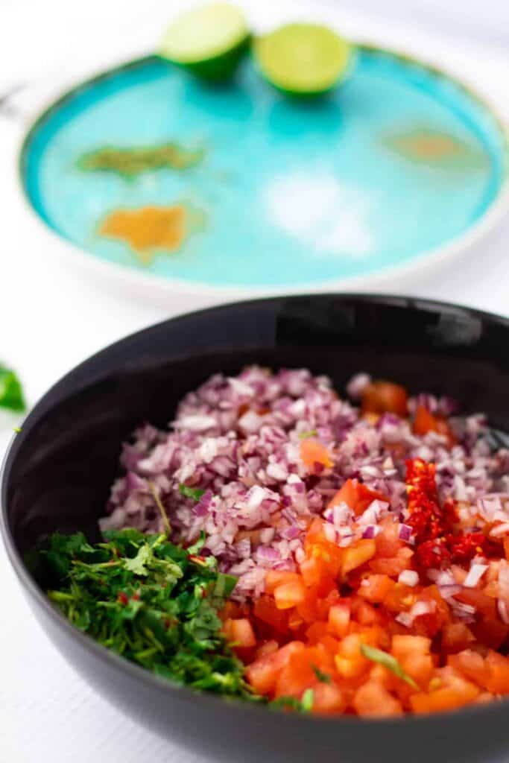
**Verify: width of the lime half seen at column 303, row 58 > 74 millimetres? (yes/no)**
no

